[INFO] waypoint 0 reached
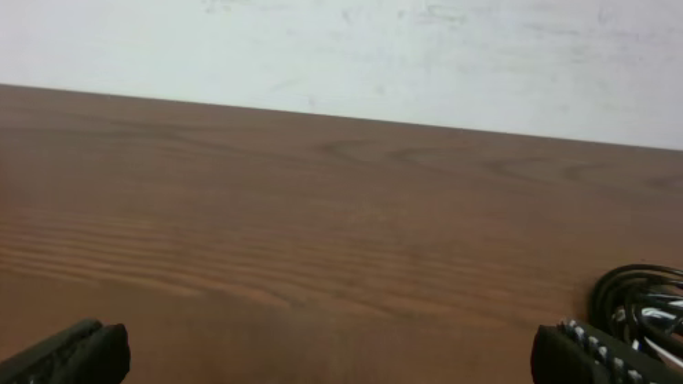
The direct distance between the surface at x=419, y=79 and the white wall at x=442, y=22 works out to 7.5 centimetres.
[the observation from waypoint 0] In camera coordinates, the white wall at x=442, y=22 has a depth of 54.8 centimetres.
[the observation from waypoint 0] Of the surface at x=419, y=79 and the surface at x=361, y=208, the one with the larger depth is the surface at x=419, y=79.
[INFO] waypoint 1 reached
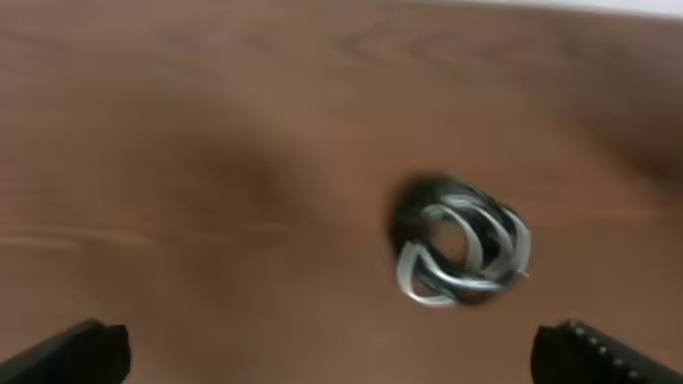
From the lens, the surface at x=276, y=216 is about 42.9 centimetres away.
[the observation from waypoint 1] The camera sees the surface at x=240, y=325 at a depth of 37.8 centimetres.
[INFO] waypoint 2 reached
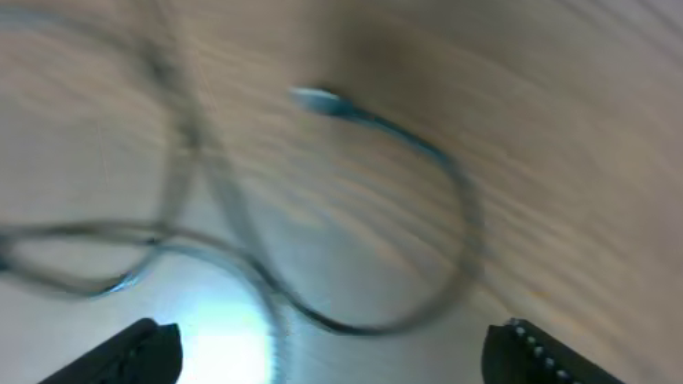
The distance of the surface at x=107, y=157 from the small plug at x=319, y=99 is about 13.6 centimetres.
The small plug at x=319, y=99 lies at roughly 27.7 centimetres from the camera.
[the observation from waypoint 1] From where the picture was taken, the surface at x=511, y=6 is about 65.4 centimetres away.
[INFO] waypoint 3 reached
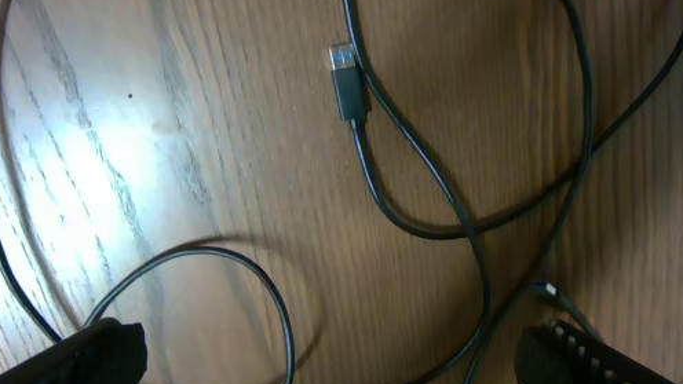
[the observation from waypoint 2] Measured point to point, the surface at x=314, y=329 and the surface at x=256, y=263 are 5.5 centimetres apart.
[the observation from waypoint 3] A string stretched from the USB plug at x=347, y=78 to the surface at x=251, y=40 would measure 5.4 centimetres.
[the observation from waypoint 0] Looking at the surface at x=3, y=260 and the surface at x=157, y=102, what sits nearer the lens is the surface at x=3, y=260.
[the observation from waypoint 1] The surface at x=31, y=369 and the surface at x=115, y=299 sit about 33.0 centimetres from each other.
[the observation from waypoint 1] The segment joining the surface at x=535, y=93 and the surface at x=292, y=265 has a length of 39.3 centimetres.
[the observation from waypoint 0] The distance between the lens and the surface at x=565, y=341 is 8.2 centimetres.
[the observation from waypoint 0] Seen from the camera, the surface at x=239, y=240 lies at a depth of 37.6 centimetres.
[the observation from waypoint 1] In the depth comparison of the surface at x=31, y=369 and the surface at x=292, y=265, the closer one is the surface at x=31, y=369.
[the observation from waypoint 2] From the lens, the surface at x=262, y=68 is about 27.5 centimetres away.
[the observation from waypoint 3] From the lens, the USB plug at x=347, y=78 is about 24.2 centimetres away.
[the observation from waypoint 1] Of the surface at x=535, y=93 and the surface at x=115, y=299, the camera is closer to the surface at x=115, y=299.
